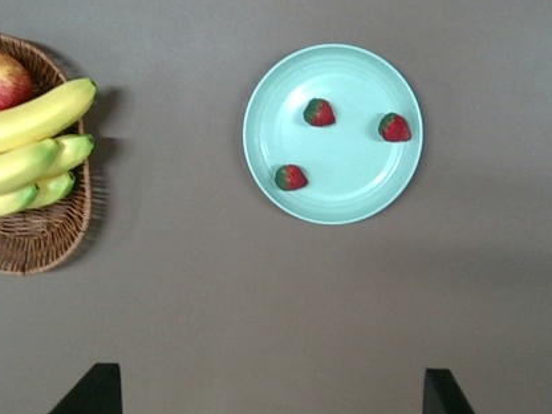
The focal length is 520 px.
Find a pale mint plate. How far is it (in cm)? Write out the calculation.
Position in the image: (358, 171)
Opposite edges: (243, 134), (422, 134)
Span in pixels = 422 - 243 = 179 px
Real span ≈ 19.9 cm
Depth = focal length · real span / span in pixels = 520 · 19.9 / 179 = 57.8 cm
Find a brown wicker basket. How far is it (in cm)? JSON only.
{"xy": [25, 243], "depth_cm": 63.0}
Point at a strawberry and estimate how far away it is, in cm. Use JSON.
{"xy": [317, 112], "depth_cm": 56.1}
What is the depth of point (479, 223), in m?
0.60
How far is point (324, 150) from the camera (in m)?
0.59
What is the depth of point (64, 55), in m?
0.59
